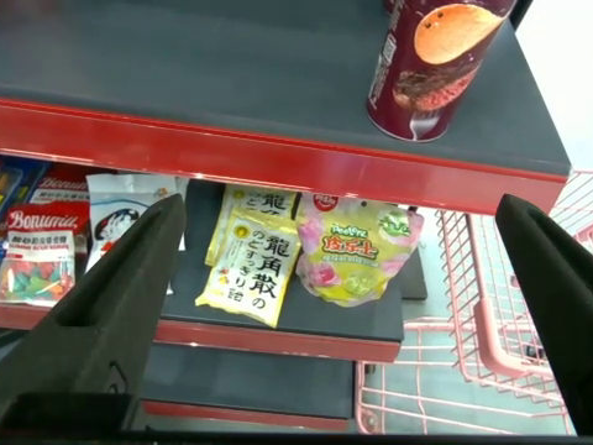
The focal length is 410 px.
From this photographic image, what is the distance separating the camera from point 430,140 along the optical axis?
0.300 meters

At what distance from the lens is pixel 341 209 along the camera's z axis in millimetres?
565

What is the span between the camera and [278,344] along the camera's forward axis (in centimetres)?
65.5

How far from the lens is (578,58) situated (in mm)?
2165

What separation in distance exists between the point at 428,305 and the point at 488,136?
0.948 metres

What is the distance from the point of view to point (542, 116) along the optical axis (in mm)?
335

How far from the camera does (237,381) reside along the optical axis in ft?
3.173

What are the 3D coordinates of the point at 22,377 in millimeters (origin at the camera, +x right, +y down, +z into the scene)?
(-45, 25, 67)

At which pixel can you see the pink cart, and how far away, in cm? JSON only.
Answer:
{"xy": [492, 336], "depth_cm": 43.6}

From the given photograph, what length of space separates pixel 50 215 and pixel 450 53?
655mm

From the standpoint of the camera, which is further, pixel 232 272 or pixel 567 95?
pixel 567 95

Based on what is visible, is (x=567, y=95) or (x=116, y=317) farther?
(x=567, y=95)

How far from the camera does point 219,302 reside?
0.638 meters

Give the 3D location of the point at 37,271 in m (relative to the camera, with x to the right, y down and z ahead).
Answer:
(-0.401, 0.076, 0.635)

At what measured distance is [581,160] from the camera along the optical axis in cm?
176.0

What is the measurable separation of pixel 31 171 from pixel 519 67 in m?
0.769

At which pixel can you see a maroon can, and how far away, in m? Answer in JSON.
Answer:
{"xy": [433, 62], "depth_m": 0.247}

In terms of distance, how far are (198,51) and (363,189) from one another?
18.0cm

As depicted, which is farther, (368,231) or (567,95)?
(567,95)
